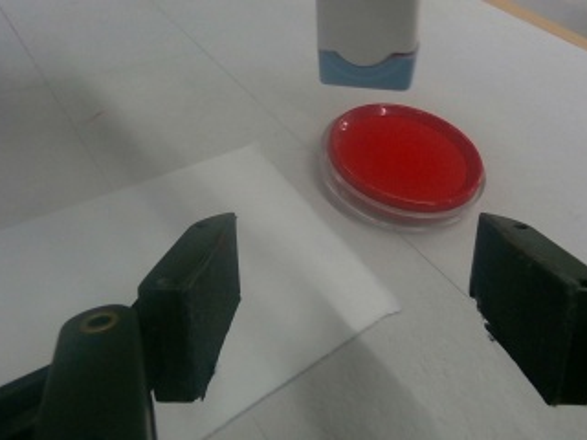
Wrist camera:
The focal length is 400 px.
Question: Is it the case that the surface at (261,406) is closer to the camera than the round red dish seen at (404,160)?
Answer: Yes.

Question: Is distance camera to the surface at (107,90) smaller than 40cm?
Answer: Yes.

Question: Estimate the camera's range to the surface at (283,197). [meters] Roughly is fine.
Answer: I'd say 0.18m.

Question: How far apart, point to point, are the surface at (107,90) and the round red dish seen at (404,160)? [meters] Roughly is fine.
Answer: That's roughly 0.16m.

